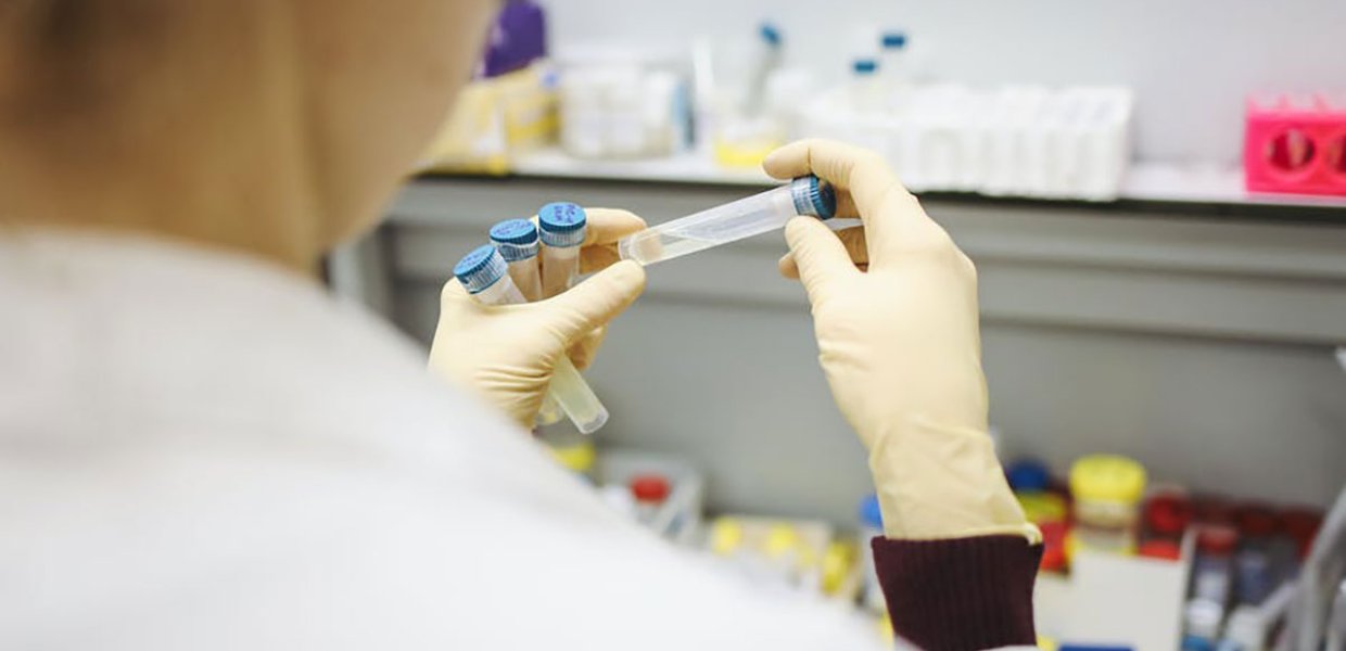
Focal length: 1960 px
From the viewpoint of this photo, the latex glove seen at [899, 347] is 88cm away.
